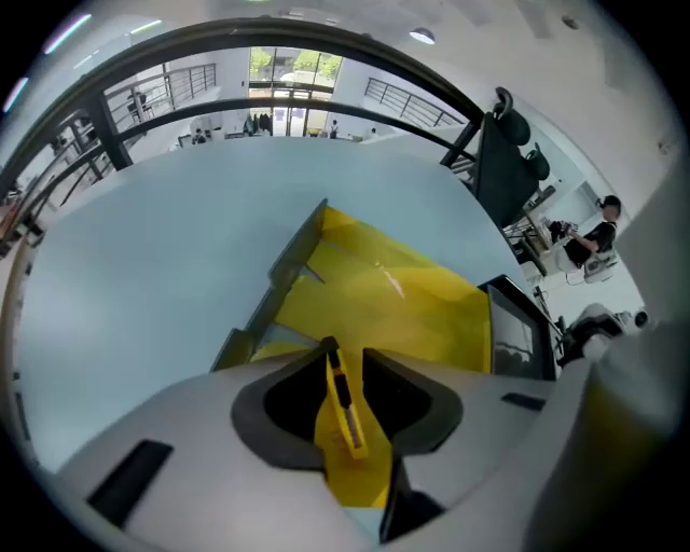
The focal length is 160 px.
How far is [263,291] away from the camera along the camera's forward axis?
140mm

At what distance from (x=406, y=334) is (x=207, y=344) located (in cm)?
18.0

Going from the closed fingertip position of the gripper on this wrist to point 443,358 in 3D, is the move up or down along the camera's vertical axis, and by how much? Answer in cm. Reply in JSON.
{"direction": "down", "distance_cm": 3.7}

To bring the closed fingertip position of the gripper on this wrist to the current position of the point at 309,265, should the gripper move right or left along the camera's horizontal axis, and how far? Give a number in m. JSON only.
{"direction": "left", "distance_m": 0.042}

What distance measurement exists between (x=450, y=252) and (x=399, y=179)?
19.2 cm

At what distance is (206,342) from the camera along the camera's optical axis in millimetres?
106

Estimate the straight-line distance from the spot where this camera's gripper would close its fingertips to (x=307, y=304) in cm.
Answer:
5.9

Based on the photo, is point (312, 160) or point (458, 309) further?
point (312, 160)

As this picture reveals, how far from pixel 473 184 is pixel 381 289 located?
0.586 meters

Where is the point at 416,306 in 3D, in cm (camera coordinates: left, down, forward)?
(-7.4, 3.5, 15.7)

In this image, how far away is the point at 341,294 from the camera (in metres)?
0.150

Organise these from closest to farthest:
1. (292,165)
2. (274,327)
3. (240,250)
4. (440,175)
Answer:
1. (274,327)
2. (240,250)
3. (292,165)
4. (440,175)

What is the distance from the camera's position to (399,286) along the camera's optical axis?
0.168m

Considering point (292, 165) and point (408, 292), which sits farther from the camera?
point (292, 165)

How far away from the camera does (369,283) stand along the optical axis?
0.158 metres

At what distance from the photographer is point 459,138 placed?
541 mm

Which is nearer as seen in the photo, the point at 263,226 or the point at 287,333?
the point at 287,333

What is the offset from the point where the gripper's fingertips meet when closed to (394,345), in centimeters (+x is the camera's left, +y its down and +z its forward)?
(-3.9, 1.5, 3.3)

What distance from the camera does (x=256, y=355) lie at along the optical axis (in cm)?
12.3

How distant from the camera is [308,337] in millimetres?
136

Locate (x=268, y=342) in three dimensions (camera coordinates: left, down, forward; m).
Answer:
(0.067, 0.062, 0.131)

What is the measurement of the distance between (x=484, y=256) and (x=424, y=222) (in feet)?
0.526

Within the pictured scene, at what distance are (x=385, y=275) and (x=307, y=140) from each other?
1.179ft

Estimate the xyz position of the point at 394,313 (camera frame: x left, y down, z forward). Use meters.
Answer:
(-0.048, 0.039, 0.152)

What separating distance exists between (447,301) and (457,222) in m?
0.226

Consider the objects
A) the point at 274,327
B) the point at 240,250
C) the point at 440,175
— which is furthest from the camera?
the point at 440,175

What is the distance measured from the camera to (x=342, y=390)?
0.314ft
